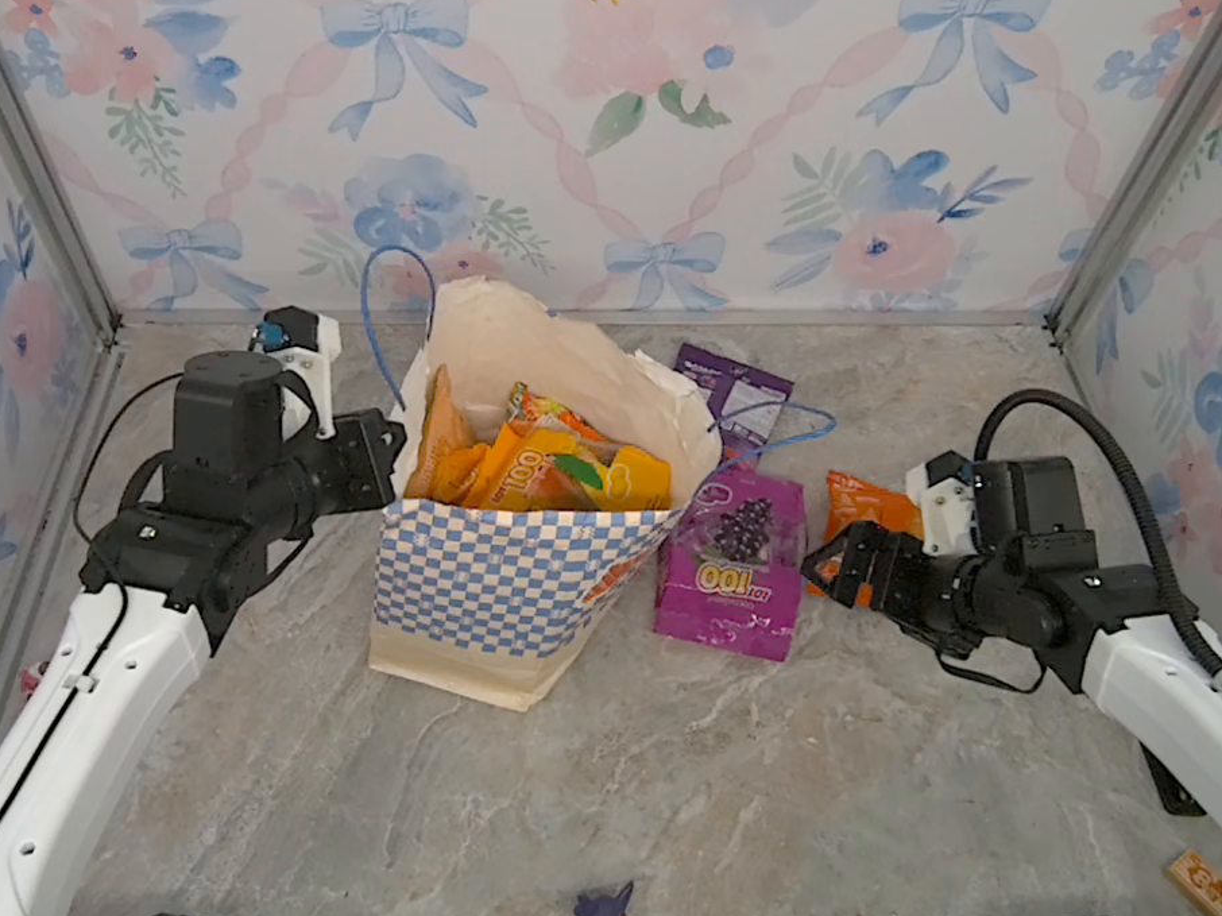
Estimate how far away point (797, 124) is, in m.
1.073
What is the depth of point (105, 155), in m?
1.090
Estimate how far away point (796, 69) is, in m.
1.018
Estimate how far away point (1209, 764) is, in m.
0.510
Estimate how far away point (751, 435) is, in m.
1.101
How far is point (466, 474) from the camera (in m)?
0.942
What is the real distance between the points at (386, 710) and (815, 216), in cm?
72.5
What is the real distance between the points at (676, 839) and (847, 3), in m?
0.786
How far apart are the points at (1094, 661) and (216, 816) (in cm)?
68.4
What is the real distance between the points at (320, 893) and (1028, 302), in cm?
105.3
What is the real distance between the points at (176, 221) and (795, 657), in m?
0.825
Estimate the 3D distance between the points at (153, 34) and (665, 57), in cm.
50.4
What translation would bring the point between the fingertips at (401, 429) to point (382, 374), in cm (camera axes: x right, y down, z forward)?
-1.3, -4.3, -1.1
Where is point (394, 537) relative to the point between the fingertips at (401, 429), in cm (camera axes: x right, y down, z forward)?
-0.1, 8.1, -3.1
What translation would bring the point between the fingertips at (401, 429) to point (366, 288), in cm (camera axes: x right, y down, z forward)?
-2.1, -10.5, -4.3
